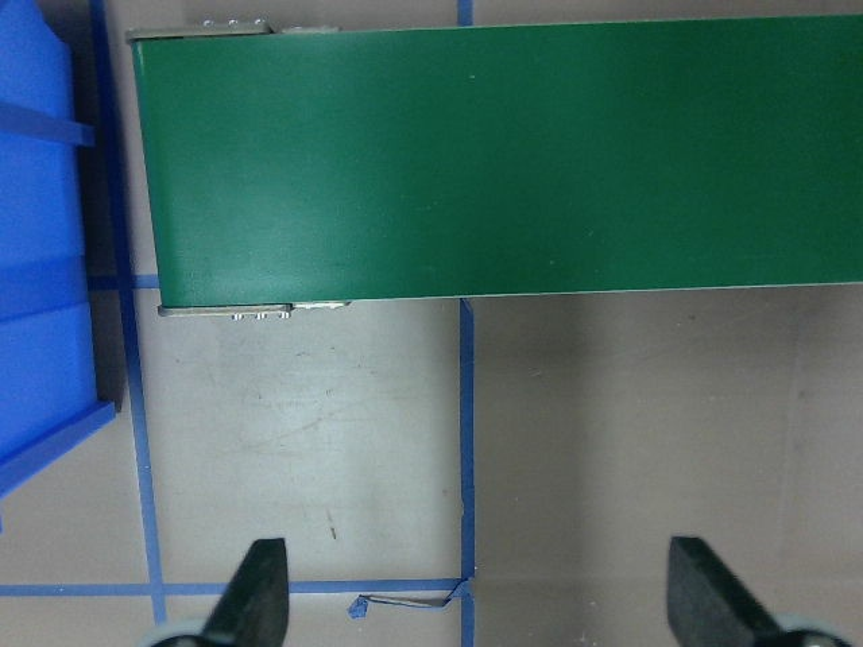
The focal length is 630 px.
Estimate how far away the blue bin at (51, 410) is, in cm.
38.9
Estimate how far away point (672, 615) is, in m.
0.143
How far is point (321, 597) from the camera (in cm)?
48.6
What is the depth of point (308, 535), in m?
0.476
